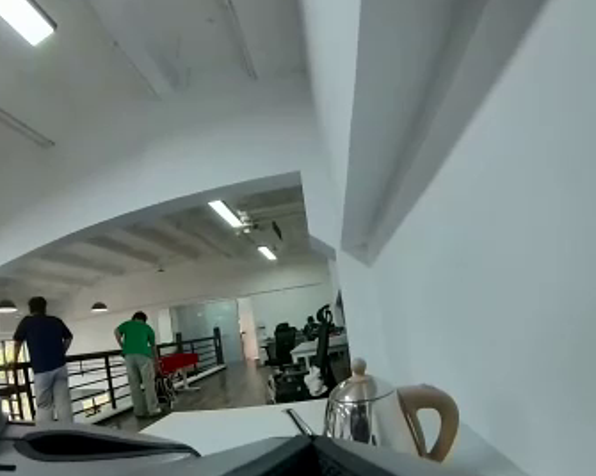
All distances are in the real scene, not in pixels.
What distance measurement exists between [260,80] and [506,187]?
2.316 meters

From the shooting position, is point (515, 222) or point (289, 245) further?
point (289, 245)

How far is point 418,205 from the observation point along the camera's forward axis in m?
0.677

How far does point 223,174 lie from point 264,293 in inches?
138.83

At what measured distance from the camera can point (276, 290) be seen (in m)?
5.128

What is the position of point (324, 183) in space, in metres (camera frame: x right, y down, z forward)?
(0.173, -0.364, 1.829)

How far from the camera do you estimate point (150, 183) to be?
2.088 metres

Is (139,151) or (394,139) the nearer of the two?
(394,139)

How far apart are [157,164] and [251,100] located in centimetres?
89.4

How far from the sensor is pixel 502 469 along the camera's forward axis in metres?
0.254

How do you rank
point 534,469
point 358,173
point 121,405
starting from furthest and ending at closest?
point 121,405 > point 358,173 > point 534,469

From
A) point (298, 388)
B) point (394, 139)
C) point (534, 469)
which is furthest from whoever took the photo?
point (298, 388)

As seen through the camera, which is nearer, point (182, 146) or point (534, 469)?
point (534, 469)

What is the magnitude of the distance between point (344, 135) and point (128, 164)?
7.088 feet

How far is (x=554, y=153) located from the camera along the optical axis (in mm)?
230

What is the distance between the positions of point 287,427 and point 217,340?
4.632 m

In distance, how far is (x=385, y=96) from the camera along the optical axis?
0.534m

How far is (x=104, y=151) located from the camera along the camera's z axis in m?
2.295

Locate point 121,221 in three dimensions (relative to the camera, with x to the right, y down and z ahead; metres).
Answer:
(-1.490, -0.201, 2.153)

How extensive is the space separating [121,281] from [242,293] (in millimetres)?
2867

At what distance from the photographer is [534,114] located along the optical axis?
251mm

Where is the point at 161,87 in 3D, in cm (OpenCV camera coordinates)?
(-117.1, -134.0, 220.1)

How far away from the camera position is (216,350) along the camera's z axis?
4.736 m
